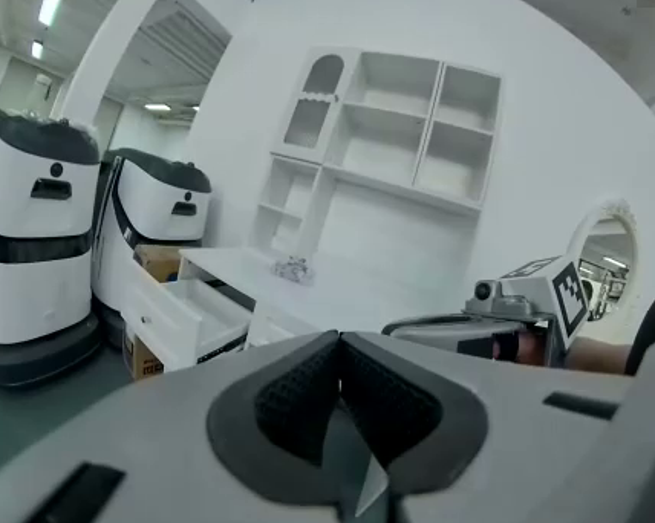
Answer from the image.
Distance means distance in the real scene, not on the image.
Tell me the distance between the spot at pixel column 349, row 282 and the spot at pixel column 394, row 94.

107.1 cm.

Find the distance between the spot at pixel column 404, row 87 and the camera.

101.2 cm.

Who's closer to the camera, the spot at pixel column 505, row 152 or the spot at pixel column 394, row 94?

The spot at pixel column 505, row 152.

Which one is more distant from the lens: the spot at pixel column 349, row 282 or the spot at pixel column 202, row 329?

The spot at pixel column 349, row 282.

distance from camera to the spot at pixel column 268, row 52?

130.1 cm.

What depth does the camera see the spot at pixel column 488, row 237 at?

97.1 cm.

Say how far the spot at pixel column 268, row 52 is from the spot at pixel column 488, row 237.

196.4 cm.

